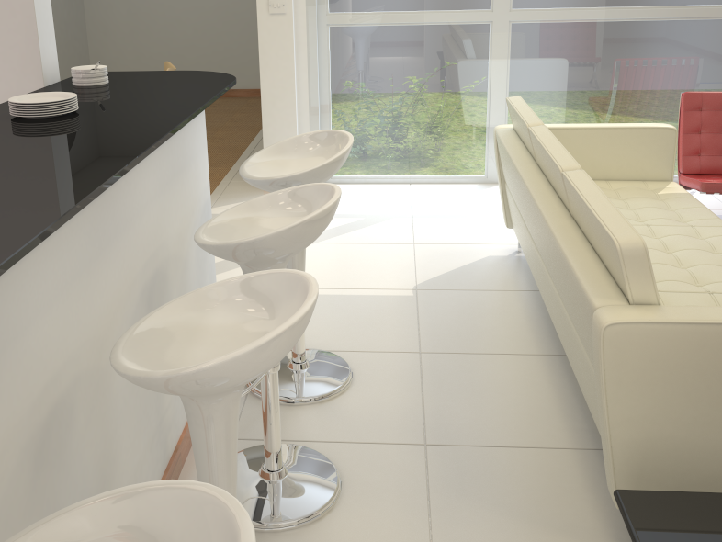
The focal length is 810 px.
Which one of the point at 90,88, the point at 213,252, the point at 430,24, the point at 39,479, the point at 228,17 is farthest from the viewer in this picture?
the point at 228,17

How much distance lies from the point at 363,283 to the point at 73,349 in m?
2.57

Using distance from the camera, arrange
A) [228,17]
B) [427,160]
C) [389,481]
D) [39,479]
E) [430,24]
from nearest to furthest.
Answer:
[39,479], [389,481], [430,24], [427,160], [228,17]

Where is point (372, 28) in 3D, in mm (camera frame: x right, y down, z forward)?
(85, -1750, 5751)

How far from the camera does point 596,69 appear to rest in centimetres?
580

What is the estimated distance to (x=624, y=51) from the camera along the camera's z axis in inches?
226

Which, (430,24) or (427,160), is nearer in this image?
(430,24)

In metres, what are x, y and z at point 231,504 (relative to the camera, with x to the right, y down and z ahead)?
(-0.17, 0.30, 1.07)

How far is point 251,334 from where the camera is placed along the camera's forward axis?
1765mm

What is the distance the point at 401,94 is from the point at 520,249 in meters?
1.76

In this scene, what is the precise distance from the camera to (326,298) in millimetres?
4174

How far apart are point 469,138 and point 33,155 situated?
4405 millimetres

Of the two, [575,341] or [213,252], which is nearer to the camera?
[213,252]

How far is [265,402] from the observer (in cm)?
260

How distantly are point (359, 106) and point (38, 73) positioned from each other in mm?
3199

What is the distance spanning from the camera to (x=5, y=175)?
71.4 inches

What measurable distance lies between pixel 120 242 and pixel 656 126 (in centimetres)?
327

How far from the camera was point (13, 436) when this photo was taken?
1589mm

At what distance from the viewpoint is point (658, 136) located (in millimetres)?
4446

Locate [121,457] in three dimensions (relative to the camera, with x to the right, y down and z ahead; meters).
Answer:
(-0.65, 0.50, 2.24)

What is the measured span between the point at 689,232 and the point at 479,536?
1917 mm

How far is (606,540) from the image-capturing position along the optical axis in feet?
8.26

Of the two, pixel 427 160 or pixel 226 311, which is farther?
pixel 427 160
